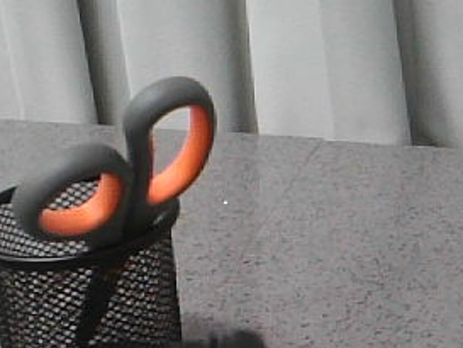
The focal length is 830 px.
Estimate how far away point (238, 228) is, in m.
0.542
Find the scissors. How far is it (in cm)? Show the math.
Position in the image: (129, 199)
Edges: (41, 237), (212, 109)
Span in the image = √((212 − 41)² + (237 − 109)²) = 214 px
Actual span ≈ 7.3 cm
Distance = focal length × actual span / span in the image = 830 × 7.3 / 214 = 28.3 cm
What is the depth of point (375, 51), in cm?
63.8
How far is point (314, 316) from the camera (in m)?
0.438
